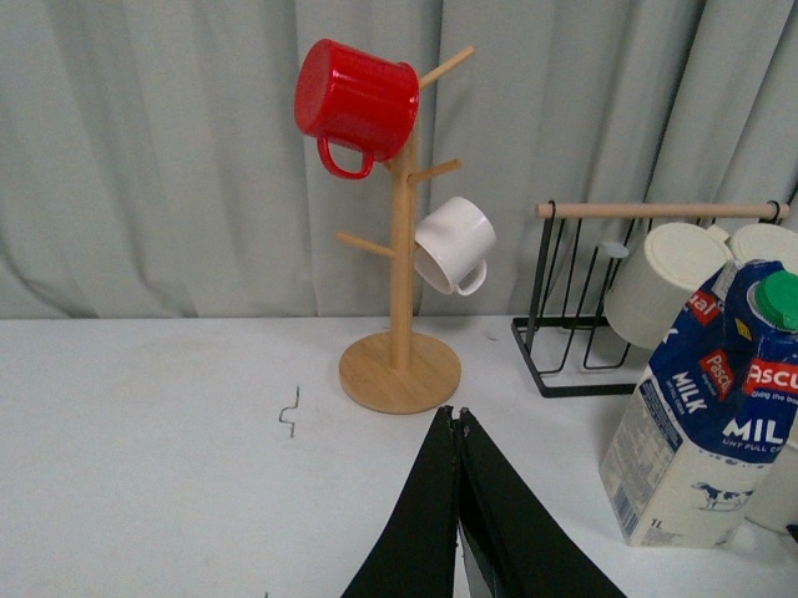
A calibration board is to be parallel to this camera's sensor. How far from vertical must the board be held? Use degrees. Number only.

31

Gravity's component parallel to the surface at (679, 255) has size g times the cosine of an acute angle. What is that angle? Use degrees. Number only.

66

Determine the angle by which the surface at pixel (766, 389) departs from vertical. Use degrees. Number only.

19

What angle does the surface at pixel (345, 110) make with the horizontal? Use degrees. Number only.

79

